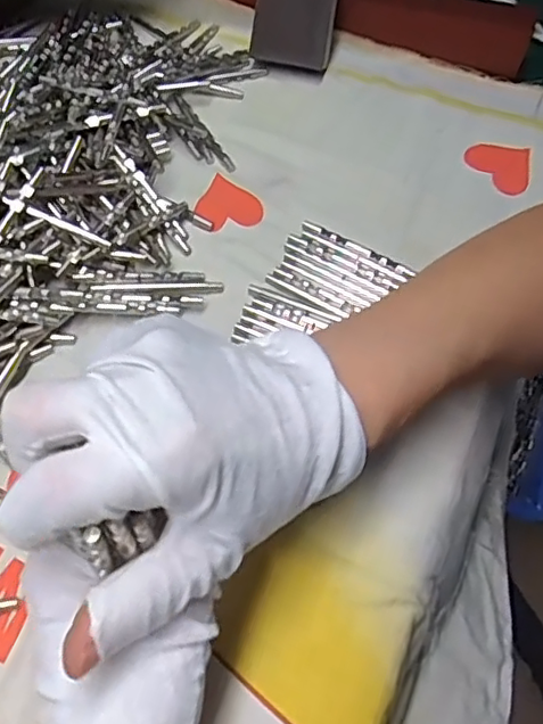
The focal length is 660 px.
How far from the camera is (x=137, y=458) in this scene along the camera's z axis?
0.18 meters

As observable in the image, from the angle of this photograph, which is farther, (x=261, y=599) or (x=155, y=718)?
(x=261, y=599)

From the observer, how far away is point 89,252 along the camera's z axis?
33.4cm

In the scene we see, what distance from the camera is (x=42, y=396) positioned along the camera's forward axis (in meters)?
0.19

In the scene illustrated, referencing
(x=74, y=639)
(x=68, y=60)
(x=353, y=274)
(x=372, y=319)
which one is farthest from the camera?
(x=68, y=60)

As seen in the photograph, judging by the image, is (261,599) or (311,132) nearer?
(261,599)

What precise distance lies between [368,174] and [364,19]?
0.12 meters

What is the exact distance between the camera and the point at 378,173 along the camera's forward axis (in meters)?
0.38

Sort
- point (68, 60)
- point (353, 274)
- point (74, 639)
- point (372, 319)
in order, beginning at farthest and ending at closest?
point (68, 60), point (353, 274), point (372, 319), point (74, 639)

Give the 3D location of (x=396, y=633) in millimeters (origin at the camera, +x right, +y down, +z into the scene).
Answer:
(49, 106, 275)

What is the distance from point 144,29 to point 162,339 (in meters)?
0.34

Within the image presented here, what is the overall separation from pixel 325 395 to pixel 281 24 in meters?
0.30

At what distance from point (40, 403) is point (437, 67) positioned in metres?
0.36

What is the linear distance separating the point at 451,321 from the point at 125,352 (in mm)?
130

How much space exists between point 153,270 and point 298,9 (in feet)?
0.67

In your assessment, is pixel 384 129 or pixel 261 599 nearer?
pixel 261 599

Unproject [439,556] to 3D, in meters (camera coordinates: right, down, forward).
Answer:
(0.070, 0.081, 0.291)

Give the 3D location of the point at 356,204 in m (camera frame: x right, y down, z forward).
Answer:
(0.049, -0.091, 0.373)

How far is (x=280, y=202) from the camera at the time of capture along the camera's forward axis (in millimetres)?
375

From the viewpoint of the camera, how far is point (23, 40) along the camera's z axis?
426 mm

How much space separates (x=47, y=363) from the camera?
32.4 centimetres

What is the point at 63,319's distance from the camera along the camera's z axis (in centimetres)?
32.3

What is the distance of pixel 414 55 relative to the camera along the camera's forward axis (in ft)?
1.41
